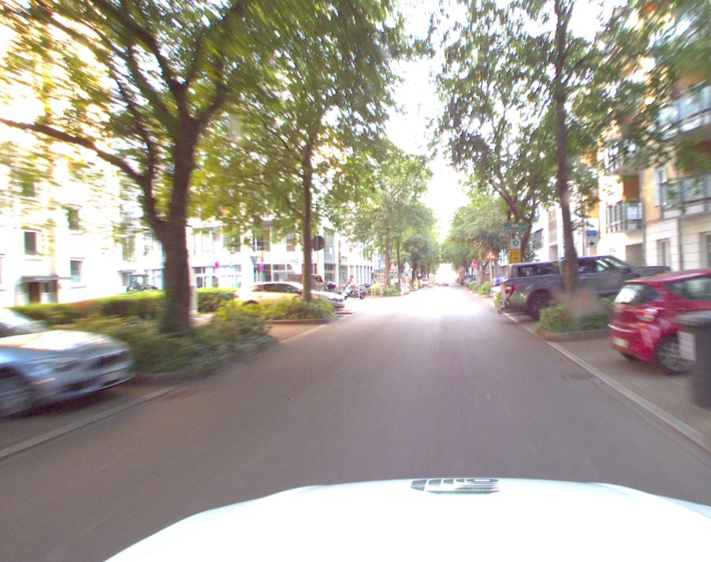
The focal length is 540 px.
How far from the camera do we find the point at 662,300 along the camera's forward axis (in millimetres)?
7356

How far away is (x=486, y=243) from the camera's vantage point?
116ft

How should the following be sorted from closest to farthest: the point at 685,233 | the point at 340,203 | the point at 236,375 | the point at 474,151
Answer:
the point at 236,375, the point at 474,151, the point at 685,233, the point at 340,203

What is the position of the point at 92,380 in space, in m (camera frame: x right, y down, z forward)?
(-3.34, 1.28, 7.78)

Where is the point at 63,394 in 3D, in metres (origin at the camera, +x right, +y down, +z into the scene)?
(-3.54, 1.39, 7.50)

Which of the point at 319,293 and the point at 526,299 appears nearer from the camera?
the point at 526,299

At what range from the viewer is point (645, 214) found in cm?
2211

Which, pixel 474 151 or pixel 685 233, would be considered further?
pixel 685 233

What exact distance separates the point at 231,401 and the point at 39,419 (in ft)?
7.22

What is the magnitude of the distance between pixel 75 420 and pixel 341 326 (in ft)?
37.1

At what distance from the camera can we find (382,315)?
22018 mm

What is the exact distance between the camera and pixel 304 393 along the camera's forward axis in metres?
7.65

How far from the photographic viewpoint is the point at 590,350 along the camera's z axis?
9.84 m

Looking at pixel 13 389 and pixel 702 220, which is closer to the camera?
pixel 13 389

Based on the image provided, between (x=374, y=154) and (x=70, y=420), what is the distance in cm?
931

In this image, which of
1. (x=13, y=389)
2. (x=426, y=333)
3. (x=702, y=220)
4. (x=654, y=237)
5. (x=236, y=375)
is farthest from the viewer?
(x=654, y=237)

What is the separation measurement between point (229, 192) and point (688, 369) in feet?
55.9

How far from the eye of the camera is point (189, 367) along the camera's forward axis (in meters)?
9.74

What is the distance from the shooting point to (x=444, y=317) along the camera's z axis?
64.7 ft

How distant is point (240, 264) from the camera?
4802 cm

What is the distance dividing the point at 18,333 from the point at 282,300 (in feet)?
49.0

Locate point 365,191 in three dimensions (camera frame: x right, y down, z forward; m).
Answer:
(0.62, -3.91, 24.20)

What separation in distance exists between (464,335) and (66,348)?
8.87 m
